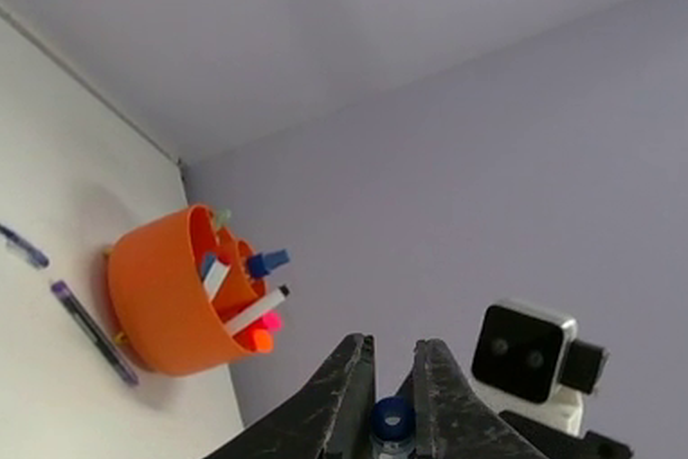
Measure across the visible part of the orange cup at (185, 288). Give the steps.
Physical span: about 13.9 cm
Edge pixels: (160, 219), (214, 366)
Span in the image = sqrt((214 - 160)^2 + (366 - 219)^2) = 157 px
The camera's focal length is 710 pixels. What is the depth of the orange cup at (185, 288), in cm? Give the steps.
Depth = focal length * physical span / span in the image = 710 * 13.9 / 157 = 62.9 cm
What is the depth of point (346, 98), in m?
0.967
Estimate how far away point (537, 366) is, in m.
0.332
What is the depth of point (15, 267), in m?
0.502
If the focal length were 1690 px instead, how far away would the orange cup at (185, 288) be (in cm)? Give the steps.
Depth = focal length * physical span / span in the image = 1690 * 13.9 / 157 = 149.6 cm
